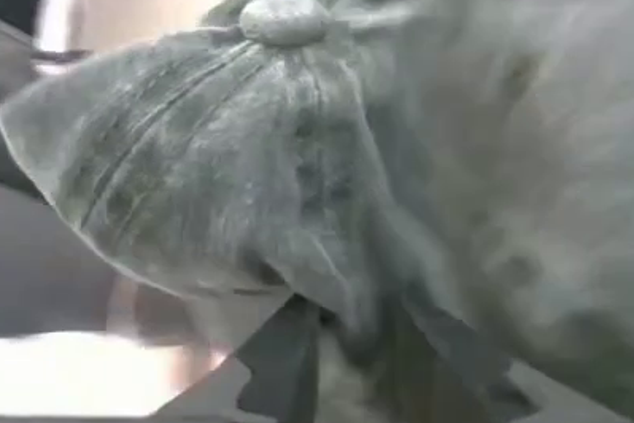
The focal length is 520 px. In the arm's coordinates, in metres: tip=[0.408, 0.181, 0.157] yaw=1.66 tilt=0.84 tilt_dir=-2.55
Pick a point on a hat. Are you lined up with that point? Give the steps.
Hat: pixel (353, 320)
Spot straight below the gripper: (356, 322)
Error right in the image ≈ 0.003 m
Error up in the image ≈ -0.001 m
Image right, in the arm's axes = (cos(yaw), sin(yaw)) = (cos(1.66), sin(1.66)) = (-0.089, 0.996)
Image up, in the arm's axes = (-sin(yaw), cos(yaw)) = (-0.996, -0.089)
Move = error right * image right + error up * image up = 0.003 * (-0.089, 0.996) + (-0.001) * (-0.996, -0.089) = (0.001, 0.003) m
Target = tip + move = (0.408, 0.181) + (0.001, 0.003) = (0.409, 0.184) m
Length of the move = sqrt(0.001^2 + 0.003^2) = 0.003 m
Lined up (within 0.02 m)? 0.003 < 0.02, so yes
